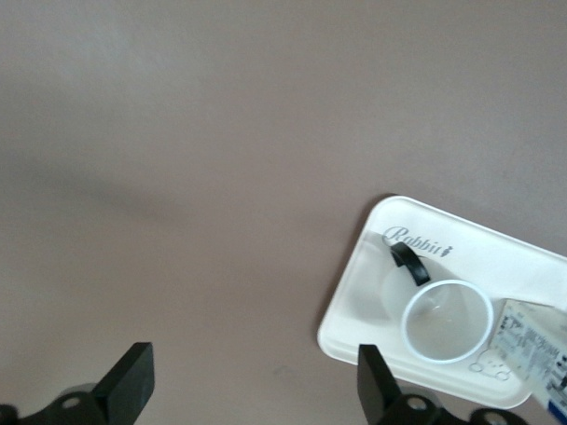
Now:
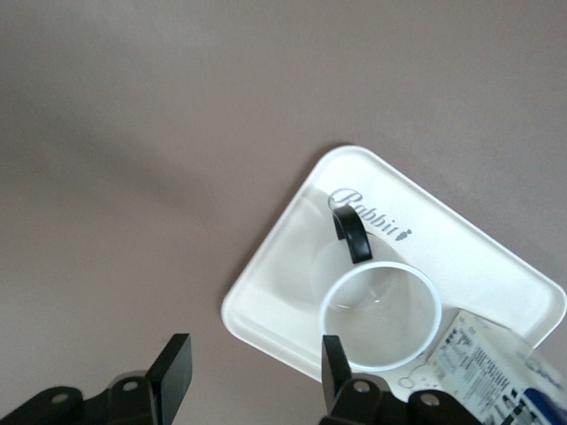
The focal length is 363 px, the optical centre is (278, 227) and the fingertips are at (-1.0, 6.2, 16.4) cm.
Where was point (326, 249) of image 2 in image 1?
[389, 275]
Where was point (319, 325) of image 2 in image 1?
[402, 336]
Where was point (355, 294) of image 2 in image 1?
[420, 305]
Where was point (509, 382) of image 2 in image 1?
[559, 351]
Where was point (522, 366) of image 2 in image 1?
out of view
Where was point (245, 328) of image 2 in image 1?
[339, 349]
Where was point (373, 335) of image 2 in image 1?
[442, 335]
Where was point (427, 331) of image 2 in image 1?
[484, 324]
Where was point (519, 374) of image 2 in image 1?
out of view
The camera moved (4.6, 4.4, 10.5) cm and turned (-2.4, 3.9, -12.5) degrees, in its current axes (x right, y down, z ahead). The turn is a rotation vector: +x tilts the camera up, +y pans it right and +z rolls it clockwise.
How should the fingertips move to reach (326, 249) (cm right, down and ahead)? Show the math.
In image 1: (389, 275)
Lens distortion: small
With the camera's turn undone = (389, 275) rotated by (2.4, -3.9, 12.5) degrees = (351, 279)
Disparity in y = 279 − 249 = 30 px
Pixels from centre = 279 − 227 = 52 px
Depth = (focal length × move down − pixels from centre × move ahead) / disparity = (363 × 4.4 − 52 × 10.5) / 30 = (1597.2 − 546) / 30 = 1051.2 / 30 = 35.0 cm
Right of the camera = (x − centre x) × depth / focal length = (326 − 278) × 35.0 / 363 = 4.6 cm
Down from the camera = (y − centre y) × depth / focal length = (249 − 227) × 35.0 / 363 = 2.1 cm
From the fingertips = (right, down, depth) − fingertips = (4.6, 2.1, 35.0) − (-1.0, 6.2, 16.4) = (5.6, -4.1, 18.6) cm
Between the fingers? no
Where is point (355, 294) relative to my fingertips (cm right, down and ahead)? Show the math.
In image 1: (420, 305)
Lens distortion: small
With the camera's turn undone = (420, 305) rotated by (2.4, -3.9, 12.5) degrees = (373, 313)
Disparity in y = 313 − 294 = 19 px
Pixels from centre = 313 − 227 = 86 px
Depth = (focal length × move down − pixels from centre × move ahead) / disparity = (363 × 4.4 − 86 × 10.5) / 19 = (1597.2 − 903) / 19 = 694.2 / 19 = 36.5 cm
Right of the camera = (x − centre x) × depth / focal length = (355 − 278) × 36.5 / 363 = 7.7 cm
Down from the camera = (y − centre y) × depth / focal length = (294 − 227) × 36.5 / 363 = 6.7 cm
From the fingertips = (right, down, depth) − fingertips = (7.7, 6.7, 36.5) − (-1.0, 6.2, 16.4) = (8.7, 0.5, 20.1) cm
Between the fingers? no
